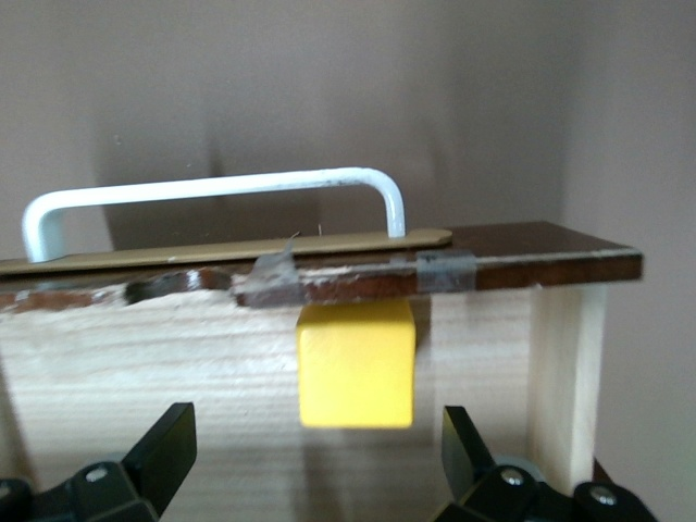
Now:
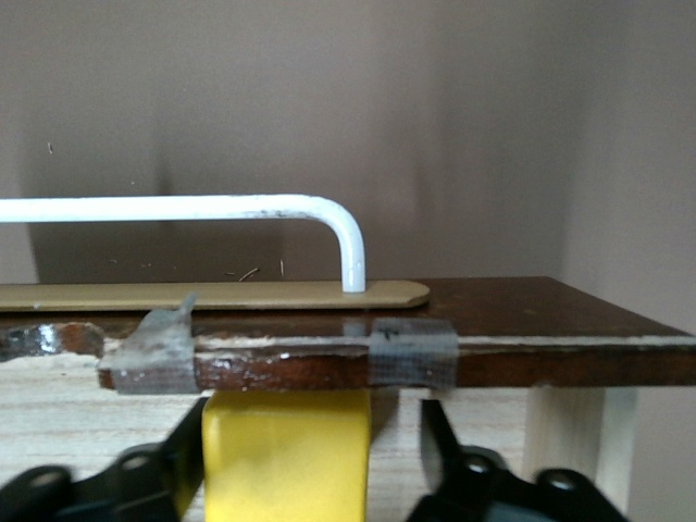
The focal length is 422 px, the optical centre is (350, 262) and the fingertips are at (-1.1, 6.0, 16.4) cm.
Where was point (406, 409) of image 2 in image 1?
[435, 330]
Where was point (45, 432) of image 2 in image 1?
[160, 362]
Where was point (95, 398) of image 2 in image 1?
[195, 335]
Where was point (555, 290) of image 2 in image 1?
[545, 229]
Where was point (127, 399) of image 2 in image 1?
[221, 333]
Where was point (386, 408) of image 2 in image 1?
[421, 329]
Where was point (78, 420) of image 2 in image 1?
[184, 352]
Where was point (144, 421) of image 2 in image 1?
[234, 350]
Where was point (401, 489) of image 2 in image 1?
[435, 392]
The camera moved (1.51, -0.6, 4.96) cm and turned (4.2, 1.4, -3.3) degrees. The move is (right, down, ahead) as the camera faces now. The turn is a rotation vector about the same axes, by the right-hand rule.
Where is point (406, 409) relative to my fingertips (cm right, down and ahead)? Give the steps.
In image 1: (435, 330)
Lens distortion: small
With the camera's turn undone = (435, 330) rotated by (-4.2, -1.4, 3.3) degrees = (421, 366)
Shift in y = 366 - 409 = -43 px
Pixels from centre = 366 - 262 = 104 px
Depth = (focal length · move down - pixels from centre · move ahead) / shift = (422 · (-0.6) - 104 · 4.96) / (-43) = (-253.2 - 515.84) / (-43) = -769.04 / (-43) = 17.9 cm
Right of the camera = (x - centre x) · depth / focal length = (406 - 350) · 17.9 / 422 = 2.4 cm
Down from the camera = (y - centre y) · depth / focal length = (409 - 262) · 17.9 / 422 = 6.2 cm
From the fingertips = (right, down, depth) - fingertips = (2.4, 6.2, 17.9) - (-1.1, 6.0, 16.4) = (3.5, 0.2, 1.5) cm
Between the fingers? maybe
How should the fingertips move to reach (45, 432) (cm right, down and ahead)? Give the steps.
In image 1: (160, 362)
Lens distortion: small
With the camera's turn undone = (160, 362) rotated by (-4.2, -1.4, 3.3) degrees = (137, 385)
Shift in x = 137 - 45 = 92 px
Pixels from centre = 137 - 350 = -213 px
Depth = (focal length · move right - pixels from centre · move ahead) / shift = (422 · 1.51 - (-213) · 4.96) / 92 = (637.22 - (-1056.48)) / 92 = 1693.7 / 92 = 18.4 cm
Right of the camera ≈ -13.5 cm
Down from the camera ≈ 7.5 cm
From the fingertips = (right, down, depth) - fingertips = (-13.5, 7.5, 18.4) - (-1.1, 6.0, 16.4) = (-12.4, 1.5, 2.0) cm
Between the fingers? no
